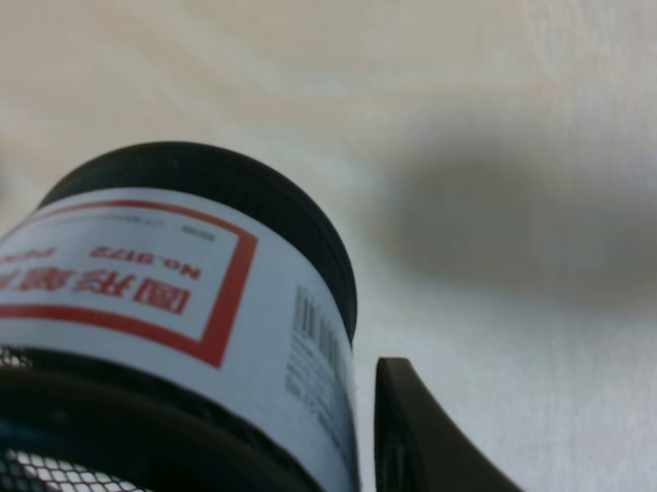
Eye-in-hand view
Input: I'm wondering how far the surface at (605, 410) is from the surface at (544, 390). (in cm)
Output: Roughly 3.4cm in a straight line.
Input: Tell me how far into the scene the surface at (226, 144) sits, measured from the camera. (in cm)
Output: 28.6cm or so.
Input: Find out if the surface at (589, 205) is farther than 70cm from the camera
True or false?
Output: false
